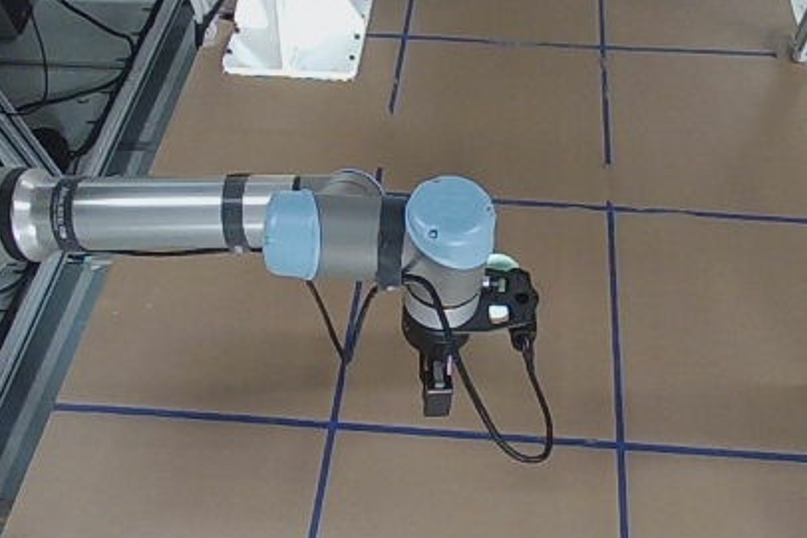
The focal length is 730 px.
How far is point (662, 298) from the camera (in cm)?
114.3
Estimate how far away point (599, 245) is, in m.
1.20
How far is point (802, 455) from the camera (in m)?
1.00
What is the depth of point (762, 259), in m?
1.19
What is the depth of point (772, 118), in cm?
136.0
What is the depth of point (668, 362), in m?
1.08
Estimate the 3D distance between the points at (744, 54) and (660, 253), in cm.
52.2
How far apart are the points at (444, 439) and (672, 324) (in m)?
0.39
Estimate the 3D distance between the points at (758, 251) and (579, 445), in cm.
45.0
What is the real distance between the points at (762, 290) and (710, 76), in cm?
47.3
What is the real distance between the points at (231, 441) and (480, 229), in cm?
60.9
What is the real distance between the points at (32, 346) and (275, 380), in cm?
126.4
